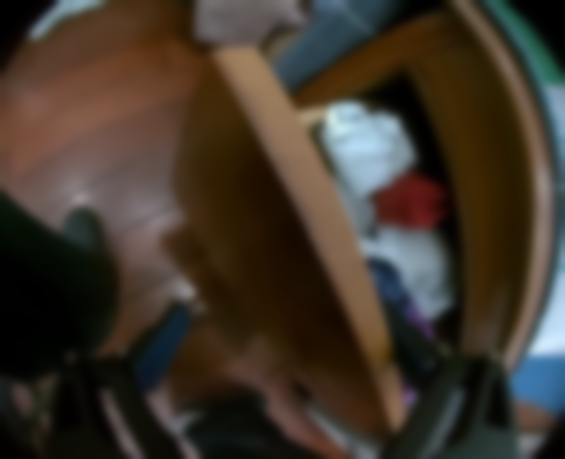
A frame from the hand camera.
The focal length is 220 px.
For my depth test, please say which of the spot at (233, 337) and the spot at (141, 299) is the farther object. That's the spot at (233, 337).
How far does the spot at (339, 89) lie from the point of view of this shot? Roughly 14.8 centimetres.
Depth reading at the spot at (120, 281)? Approximately 30.4 centimetres.
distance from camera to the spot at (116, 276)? The camera is 29.6 centimetres from the spot at (116, 276).
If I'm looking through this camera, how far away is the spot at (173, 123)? Close to 36.1 centimetres.
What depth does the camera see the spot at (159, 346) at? Its depth is about 7.1 centimetres.
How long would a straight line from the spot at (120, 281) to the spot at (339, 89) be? They're about 42.2 centimetres apart.
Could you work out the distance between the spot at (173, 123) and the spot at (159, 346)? They're about 44.1 centimetres apart.
